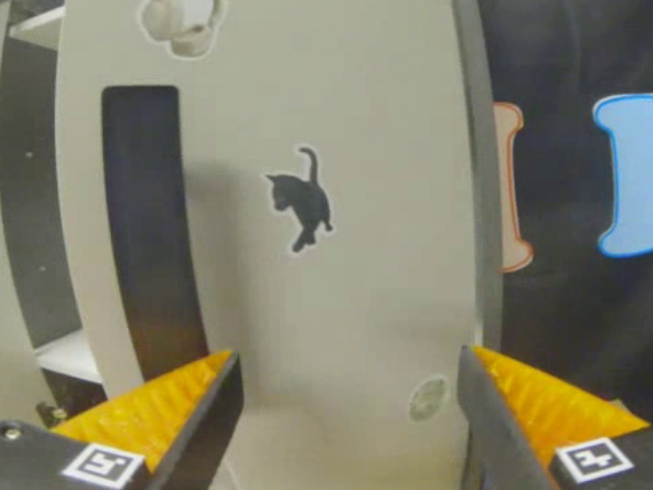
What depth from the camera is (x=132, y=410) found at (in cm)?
10.8

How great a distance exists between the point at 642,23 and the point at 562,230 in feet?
1.49

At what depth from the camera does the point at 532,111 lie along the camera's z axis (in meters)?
0.61

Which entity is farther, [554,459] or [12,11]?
[12,11]

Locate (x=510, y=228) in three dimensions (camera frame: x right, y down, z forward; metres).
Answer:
(0.313, -0.023, 0.679)

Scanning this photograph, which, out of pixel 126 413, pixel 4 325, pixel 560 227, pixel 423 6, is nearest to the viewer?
pixel 126 413

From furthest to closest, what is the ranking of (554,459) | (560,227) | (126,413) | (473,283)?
(560,227)
(473,283)
(126,413)
(554,459)

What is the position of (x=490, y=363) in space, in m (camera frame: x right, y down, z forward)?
(0.056, 0.049, 0.137)

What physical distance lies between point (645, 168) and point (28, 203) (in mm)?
937

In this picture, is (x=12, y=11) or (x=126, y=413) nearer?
(x=126, y=413)

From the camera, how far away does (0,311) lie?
14.86 inches

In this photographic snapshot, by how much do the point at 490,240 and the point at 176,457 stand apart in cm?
26.8

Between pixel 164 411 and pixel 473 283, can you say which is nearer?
pixel 164 411

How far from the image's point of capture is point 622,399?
0.71 meters

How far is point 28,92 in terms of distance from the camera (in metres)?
0.41

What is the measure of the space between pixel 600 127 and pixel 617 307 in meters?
0.38

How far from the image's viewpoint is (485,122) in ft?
0.92

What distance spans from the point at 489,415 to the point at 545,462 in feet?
0.12

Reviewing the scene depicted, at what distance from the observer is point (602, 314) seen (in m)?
0.67

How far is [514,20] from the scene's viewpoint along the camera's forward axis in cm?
56.7

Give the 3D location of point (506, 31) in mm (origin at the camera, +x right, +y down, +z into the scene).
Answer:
(301, -392, 576)

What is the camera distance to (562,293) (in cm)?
68.4

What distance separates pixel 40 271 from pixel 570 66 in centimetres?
86.9
